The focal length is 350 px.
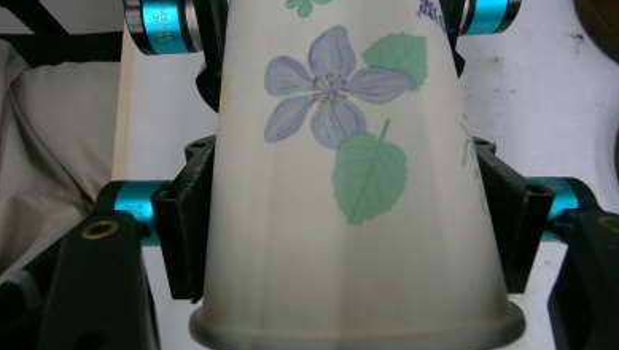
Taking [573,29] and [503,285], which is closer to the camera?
[503,285]

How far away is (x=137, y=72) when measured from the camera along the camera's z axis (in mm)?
202

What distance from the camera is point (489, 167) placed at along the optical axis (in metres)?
0.073

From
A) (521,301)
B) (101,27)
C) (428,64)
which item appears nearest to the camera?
(428,64)

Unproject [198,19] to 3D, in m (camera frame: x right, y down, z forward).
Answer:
(-0.028, -0.039, 0.087)

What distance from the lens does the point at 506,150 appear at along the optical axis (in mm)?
182

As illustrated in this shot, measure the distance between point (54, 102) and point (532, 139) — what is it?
43.0 centimetres

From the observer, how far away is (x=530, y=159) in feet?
0.594

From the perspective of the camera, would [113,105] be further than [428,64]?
Yes

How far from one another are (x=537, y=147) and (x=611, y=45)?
0.230 ft

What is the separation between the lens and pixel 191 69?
0.658 feet

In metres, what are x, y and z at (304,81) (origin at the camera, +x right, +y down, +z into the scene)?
(-0.001, -0.015, 0.055)

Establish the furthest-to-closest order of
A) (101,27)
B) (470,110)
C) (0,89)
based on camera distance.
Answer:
(101,27)
(0,89)
(470,110)

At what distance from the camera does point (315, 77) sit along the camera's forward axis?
0.181 ft

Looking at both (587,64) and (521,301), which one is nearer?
(521,301)

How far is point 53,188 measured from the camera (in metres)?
0.341

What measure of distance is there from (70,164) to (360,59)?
1.291 ft

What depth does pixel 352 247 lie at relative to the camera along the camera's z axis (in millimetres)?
51

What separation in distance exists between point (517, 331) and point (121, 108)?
21.1cm

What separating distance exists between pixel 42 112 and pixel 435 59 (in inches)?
16.78

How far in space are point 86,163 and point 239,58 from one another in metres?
0.364

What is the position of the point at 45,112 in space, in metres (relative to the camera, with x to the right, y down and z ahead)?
(-0.276, -0.066, 0.357)

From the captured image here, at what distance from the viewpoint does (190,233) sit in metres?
0.067
